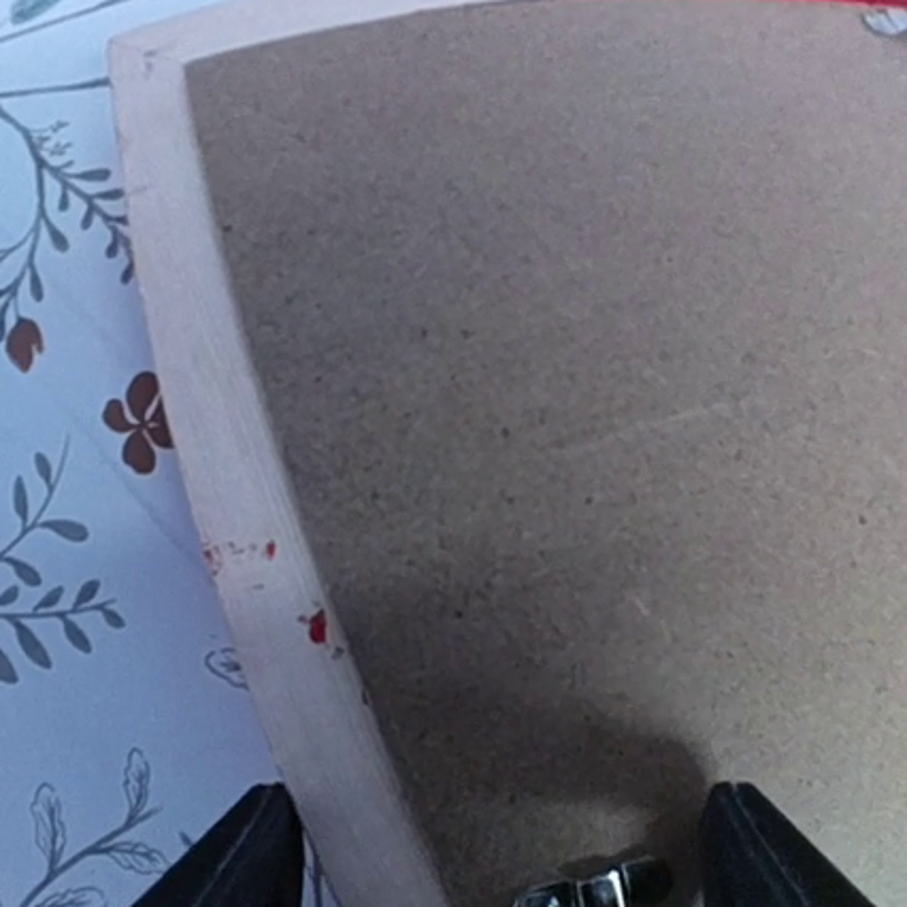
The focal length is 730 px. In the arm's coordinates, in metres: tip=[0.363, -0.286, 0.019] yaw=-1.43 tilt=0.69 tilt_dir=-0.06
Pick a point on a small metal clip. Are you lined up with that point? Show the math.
Small metal clip: pixel (588, 893)
Going straight down, the gripper lands at: (502, 823)
Gap right in the picture ~ 0.013 m
Gap up in the picture ~ -0.011 m
Picture right, in the arm's axes = (cos(yaw), sin(yaw)) = (cos(-1.43), sin(-1.43)) = (0.140, -0.990)
Picture up, in the arm's axes = (-sin(yaw), cos(yaw)) = (0.990, 0.140)
Move = gap right * picture right + gap up * picture up = 0.013 * (0.140, -0.990) + (-0.011) * (0.990, 0.140) = (-0.009, -0.014) m
Target = tip + move = (0.363, -0.286) + (-0.009, -0.014) = (0.354, -0.300) m
Distance to move = sqrt((-0.009)**2 + (-0.014)**2) = 0.017 m
Lined up (within 0.02 m)? 0.017 < 0.02, so yes
